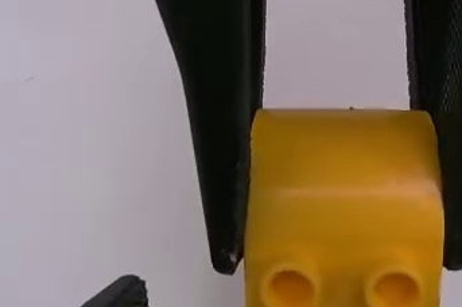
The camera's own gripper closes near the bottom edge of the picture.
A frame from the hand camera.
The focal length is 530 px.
Input: What's the lateral misalignment of the yellow-orange block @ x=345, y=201 relative to the jaws?
Output: Right 0.5 cm
